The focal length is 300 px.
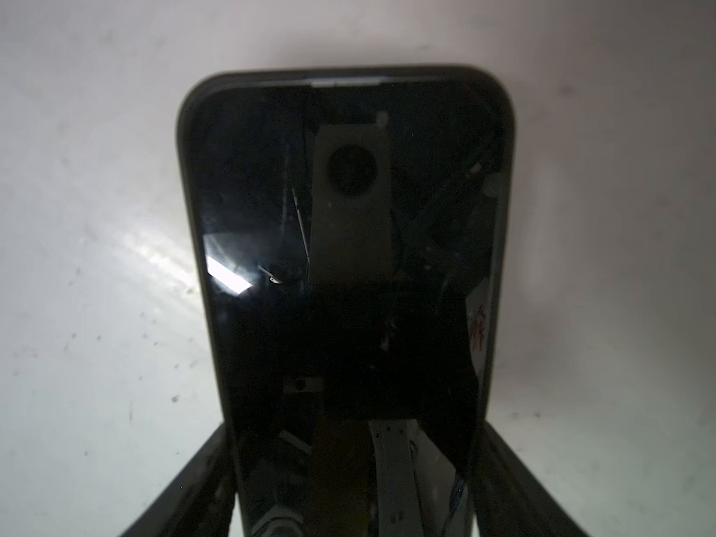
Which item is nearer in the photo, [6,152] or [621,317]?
[6,152]

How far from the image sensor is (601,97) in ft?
0.32

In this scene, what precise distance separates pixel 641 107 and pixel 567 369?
0.09 meters

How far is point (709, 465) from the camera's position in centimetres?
13.5

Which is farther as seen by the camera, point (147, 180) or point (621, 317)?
point (621, 317)

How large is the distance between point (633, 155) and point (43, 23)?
18.4 centimetres

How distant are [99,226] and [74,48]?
48mm

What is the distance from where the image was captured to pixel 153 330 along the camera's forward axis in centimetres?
10.7

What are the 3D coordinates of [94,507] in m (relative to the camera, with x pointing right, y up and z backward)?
(-0.108, -0.092, -0.124)

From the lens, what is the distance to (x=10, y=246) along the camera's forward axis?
0.10 meters

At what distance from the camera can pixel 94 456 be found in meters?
0.12

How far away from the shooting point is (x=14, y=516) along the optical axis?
0.12 meters

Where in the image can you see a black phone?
[346,233]

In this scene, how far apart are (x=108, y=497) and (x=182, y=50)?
0.16 meters

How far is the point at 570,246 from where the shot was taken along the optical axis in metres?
0.11

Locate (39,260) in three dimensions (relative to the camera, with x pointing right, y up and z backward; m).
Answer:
(-0.105, 0.003, -0.098)

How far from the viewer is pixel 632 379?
123mm

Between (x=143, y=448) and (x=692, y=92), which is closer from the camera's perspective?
(x=692, y=92)
